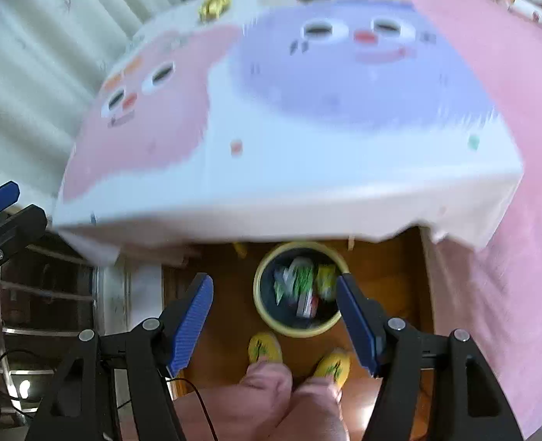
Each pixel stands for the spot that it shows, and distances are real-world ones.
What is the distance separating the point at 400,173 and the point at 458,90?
0.16 metres

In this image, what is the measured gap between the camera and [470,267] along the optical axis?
267 mm

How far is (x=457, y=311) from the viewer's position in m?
0.30

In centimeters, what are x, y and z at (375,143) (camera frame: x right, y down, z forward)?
(9.5, -7.0, 19.3)

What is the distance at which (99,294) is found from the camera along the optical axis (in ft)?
1.90

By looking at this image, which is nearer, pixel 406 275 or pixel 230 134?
pixel 230 134

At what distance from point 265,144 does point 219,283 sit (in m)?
0.72

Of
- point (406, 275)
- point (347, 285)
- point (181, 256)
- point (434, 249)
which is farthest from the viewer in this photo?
point (181, 256)

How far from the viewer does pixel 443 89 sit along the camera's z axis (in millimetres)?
188

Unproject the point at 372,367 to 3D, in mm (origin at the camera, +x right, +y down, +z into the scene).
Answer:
(34, 50, 63)

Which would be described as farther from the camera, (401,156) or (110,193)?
(110,193)

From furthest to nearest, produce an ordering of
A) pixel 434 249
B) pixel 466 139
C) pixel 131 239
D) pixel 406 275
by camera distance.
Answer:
pixel 406 275 → pixel 434 249 → pixel 131 239 → pixel 466 139

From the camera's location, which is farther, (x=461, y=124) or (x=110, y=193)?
(x=110, y=193)

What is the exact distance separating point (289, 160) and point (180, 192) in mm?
115

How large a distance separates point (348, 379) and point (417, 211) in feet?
2.35

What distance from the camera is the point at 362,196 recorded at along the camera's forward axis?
0.20 m

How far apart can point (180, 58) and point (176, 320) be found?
0.42 m

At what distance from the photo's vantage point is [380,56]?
22.0cm

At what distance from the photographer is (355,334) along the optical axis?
0.270ft

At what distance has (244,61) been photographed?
0.883ft

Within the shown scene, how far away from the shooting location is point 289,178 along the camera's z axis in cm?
20.5

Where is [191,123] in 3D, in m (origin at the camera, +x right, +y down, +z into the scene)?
(-0.096, -0.116, 0.257)

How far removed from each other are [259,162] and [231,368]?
0.82 metres
